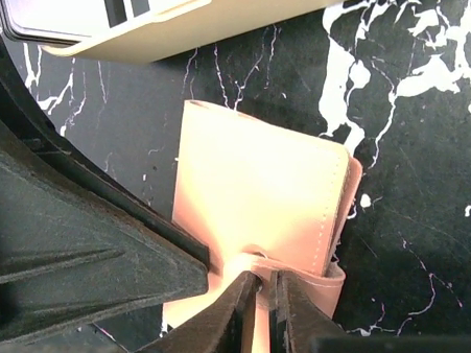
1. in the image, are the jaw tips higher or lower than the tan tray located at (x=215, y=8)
In the image, the jaw tips appear lower than the tan tray located at (x=215, y=8).
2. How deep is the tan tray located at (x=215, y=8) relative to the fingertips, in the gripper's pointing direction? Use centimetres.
Around 4.8 cm forward.
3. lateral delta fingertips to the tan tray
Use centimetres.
1.2 cm left, approximately.
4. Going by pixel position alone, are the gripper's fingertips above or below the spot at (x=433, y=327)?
The gripper's fingertips appear above the spot at (x=433, y=327) in the image.
